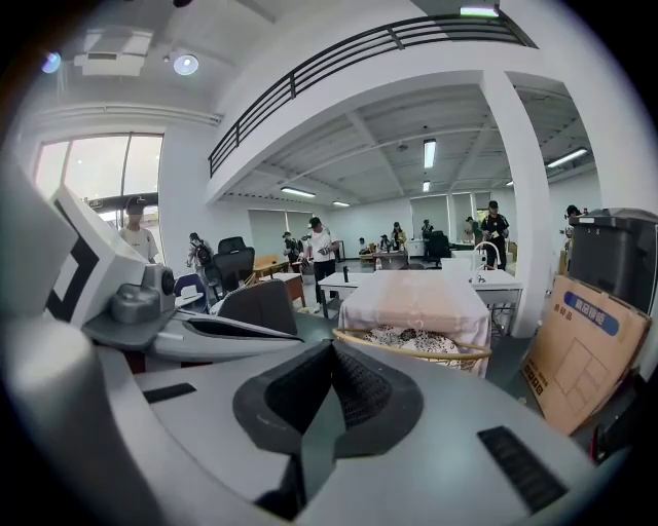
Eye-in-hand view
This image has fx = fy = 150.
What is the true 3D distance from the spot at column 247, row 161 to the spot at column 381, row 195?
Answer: 4.71 meters
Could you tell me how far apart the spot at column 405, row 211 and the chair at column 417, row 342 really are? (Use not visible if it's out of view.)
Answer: 5.56 meters
